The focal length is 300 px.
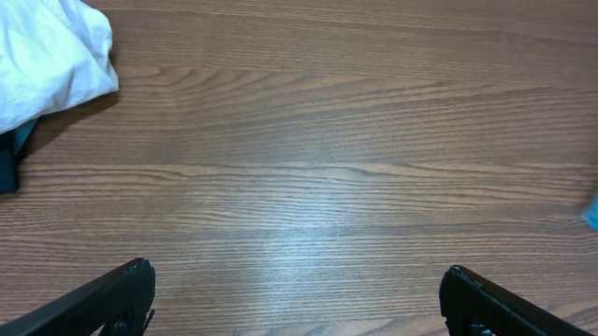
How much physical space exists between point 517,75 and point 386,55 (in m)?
0.201

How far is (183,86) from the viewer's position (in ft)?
1.140

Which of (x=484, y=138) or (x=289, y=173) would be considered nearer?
(x=289, y=173)

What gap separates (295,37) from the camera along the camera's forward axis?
1.304ft

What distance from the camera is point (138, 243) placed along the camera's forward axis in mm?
283

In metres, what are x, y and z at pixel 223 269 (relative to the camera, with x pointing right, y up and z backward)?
(-0.072, -0.095, -0.287)

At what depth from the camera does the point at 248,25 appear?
0.392 metres

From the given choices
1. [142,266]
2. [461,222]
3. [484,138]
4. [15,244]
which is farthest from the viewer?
[484,138]

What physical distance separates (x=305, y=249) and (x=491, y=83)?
0.353 m

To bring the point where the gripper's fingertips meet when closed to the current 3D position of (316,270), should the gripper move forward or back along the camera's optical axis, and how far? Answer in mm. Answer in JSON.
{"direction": "forward", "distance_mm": 204}

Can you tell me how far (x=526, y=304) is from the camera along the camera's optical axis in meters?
0.067

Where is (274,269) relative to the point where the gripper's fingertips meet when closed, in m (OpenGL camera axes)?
(-0.024, -0.064, -0.198)

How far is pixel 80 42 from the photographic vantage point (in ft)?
0.917

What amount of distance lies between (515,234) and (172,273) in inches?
14.67

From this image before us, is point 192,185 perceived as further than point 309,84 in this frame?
No

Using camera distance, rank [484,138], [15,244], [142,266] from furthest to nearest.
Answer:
[484,138]
[15,244]
[142,266]

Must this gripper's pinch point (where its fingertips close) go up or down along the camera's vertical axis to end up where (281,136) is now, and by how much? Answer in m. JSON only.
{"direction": "up", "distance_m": 0.070}

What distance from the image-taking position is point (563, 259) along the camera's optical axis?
345 mm

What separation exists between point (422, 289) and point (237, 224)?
20.0 centimetres

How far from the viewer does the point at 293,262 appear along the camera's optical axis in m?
0.298

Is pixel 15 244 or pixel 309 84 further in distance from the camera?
pixel 309 84

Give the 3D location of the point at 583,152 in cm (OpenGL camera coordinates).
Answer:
(38.2, 2.2, -40.5)

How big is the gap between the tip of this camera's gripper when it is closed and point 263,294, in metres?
0.209

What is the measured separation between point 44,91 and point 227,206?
186mm

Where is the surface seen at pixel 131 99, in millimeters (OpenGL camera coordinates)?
(-186, 77, -332)

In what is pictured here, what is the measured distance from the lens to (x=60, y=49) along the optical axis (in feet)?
0.871

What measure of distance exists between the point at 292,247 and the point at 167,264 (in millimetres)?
118
